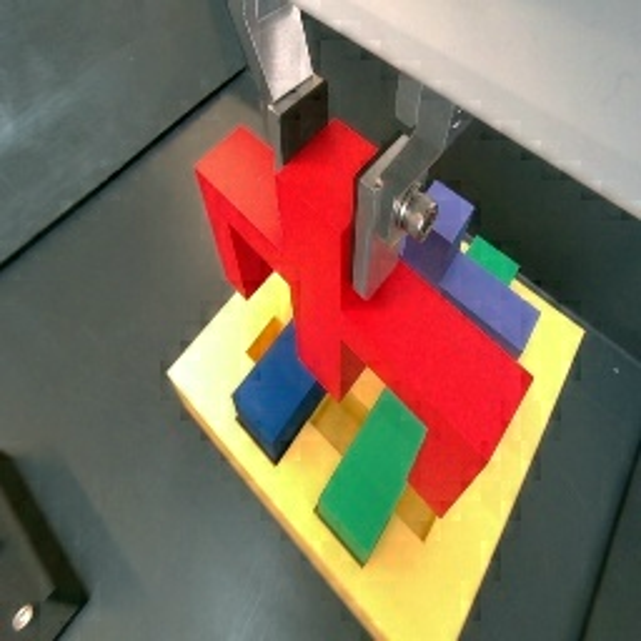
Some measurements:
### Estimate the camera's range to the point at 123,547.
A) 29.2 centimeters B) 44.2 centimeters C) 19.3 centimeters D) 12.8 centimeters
A)

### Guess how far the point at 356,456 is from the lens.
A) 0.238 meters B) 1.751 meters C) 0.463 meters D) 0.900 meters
A)

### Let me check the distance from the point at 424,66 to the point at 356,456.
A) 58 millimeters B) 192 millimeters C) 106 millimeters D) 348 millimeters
B)

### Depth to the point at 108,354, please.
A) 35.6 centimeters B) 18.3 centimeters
A)

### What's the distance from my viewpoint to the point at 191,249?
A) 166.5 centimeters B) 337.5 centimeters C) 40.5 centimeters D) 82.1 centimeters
C)

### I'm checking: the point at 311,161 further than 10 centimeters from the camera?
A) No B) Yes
B)

